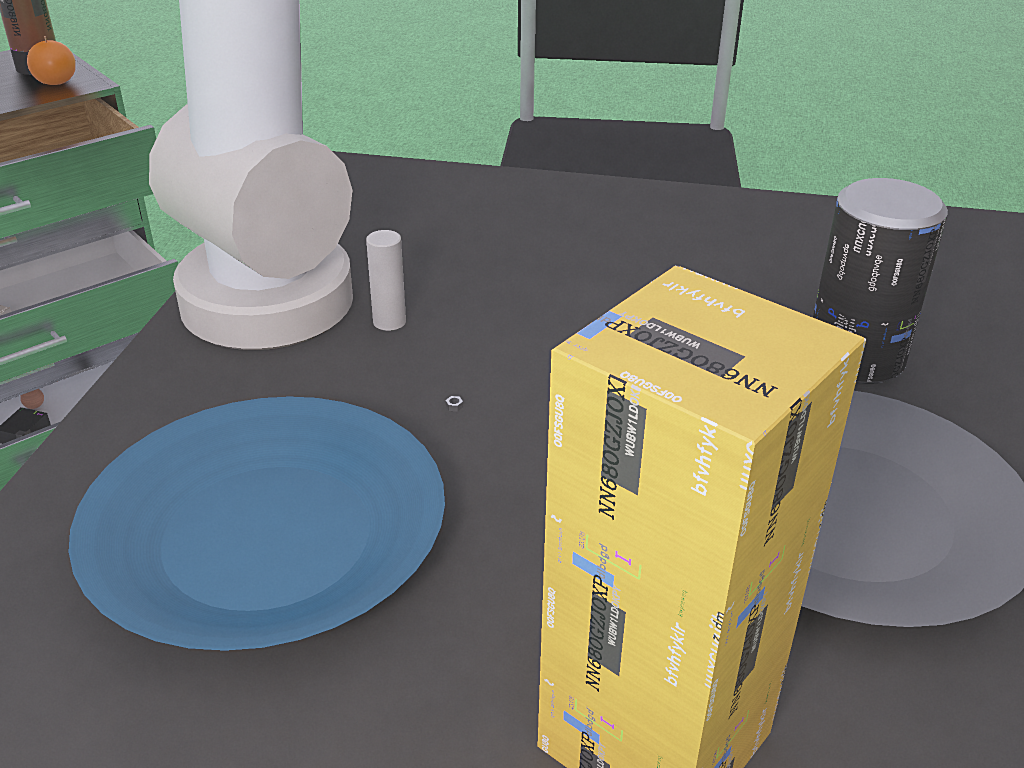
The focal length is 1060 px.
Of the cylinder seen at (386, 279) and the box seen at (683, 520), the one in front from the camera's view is the box.
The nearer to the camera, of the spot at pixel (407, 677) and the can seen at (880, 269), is the spot at pixel (407, 677).
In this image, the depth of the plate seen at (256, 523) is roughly 59.1 centimetres.
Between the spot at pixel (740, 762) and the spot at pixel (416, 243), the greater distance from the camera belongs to the spot at pixel (416, 243).
